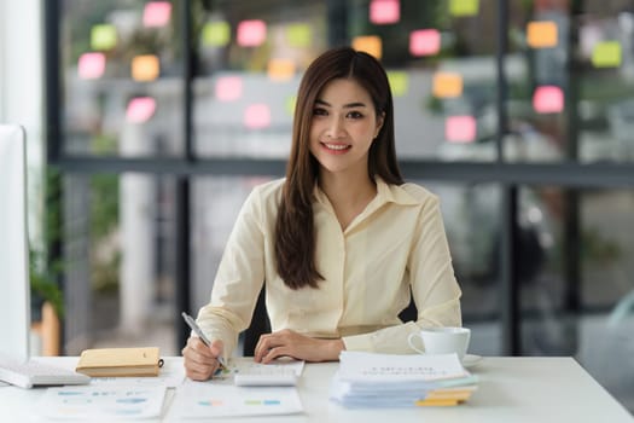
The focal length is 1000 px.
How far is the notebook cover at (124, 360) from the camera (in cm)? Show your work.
Edges: (77, 362), (161, 361)
Actual span ≈ 17.4 cm
Span in pixels = √((161 − 77)² + (362 − 361)²) = 84 px
Distance = focal length × actual span / span in pixels = 1000 × 17.4 / 84 = 207.1 cm
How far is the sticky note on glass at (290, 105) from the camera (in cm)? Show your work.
Edges: (293, 94), (290, 115)
Actual span ≈ 8.6 cm
Span in pixels = √((293 − 290)² + (115 − 94)²) = 21 px
Distance = focal length × actual span / span in pixels = 1000 × 8.6 / 21 = 409.5 cm
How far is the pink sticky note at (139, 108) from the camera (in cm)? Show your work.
Edges: (126, 109), (155, 109)
Actual span ≈ 12.3 cm
Span in pixels = 155 − 126 = 29 px
Distance = focal length × actual span / span in pixels = 1000 × 12.3 / 29 = 424.1 cm
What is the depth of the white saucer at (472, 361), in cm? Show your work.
Edges: (463, 360), (481, 360)
Actual span ≈ 4.1 cm
Span in pixels = 481 − 463 = 18 px
Distance = focal length × actual span / span in pixels = 1000 × 4.1 / 18 = 227.8 cm
